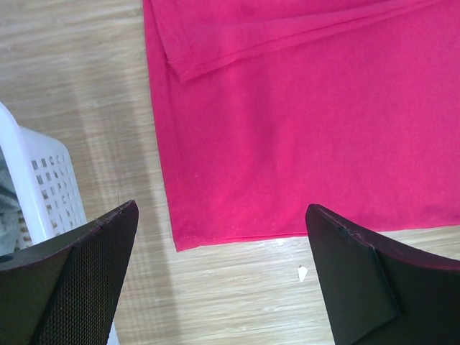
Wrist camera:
How far must I translate sideways so my jaws align with the red cloth at <292, 103>? Use a full sentence.
The side-to-side move that centers the gripper on the red cloth at <292, 103> is 6.0 centimeters right.
What is the projected distance from the fingertips to the red cloth at <292, 103> along the approach direction? Use a full sentence.
The remaining forward travel before the fingers are even with the red cloth at <292, 103> is 12.7 centimeters.
